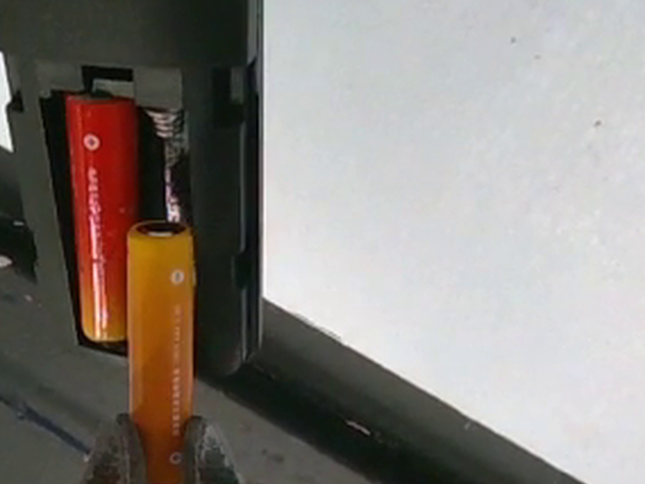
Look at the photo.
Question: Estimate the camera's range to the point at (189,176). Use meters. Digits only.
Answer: 0.13

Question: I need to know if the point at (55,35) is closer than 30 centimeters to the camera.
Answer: Yes.

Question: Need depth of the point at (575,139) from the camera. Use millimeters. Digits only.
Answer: 258

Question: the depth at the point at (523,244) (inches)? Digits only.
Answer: 11

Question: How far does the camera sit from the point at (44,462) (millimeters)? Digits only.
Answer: 350

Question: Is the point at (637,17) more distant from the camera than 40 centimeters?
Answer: No.

